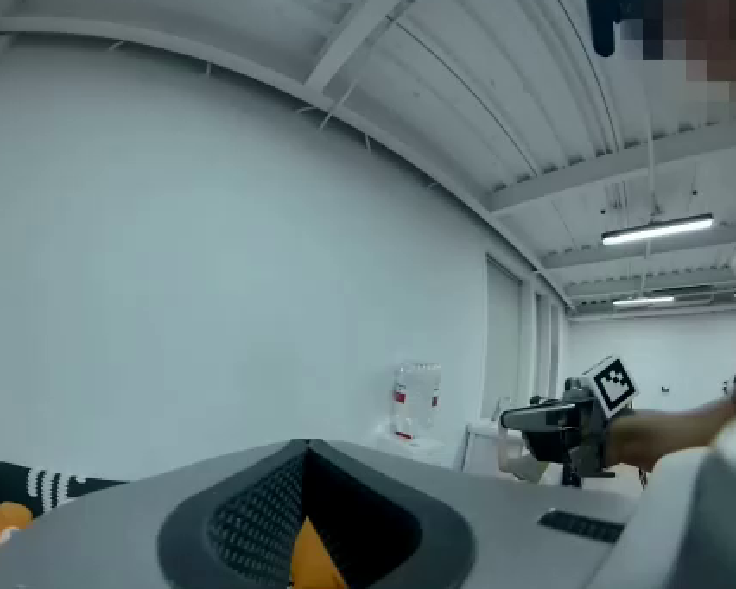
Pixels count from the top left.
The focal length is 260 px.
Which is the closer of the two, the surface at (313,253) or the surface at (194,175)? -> the surface at (194,175)
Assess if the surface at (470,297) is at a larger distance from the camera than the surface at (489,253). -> no
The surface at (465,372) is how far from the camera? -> 2.27 m
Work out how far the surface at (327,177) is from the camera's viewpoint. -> 1.56 m
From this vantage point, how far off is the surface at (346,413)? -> 1.39 m
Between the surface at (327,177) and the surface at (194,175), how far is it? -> 0.80 m
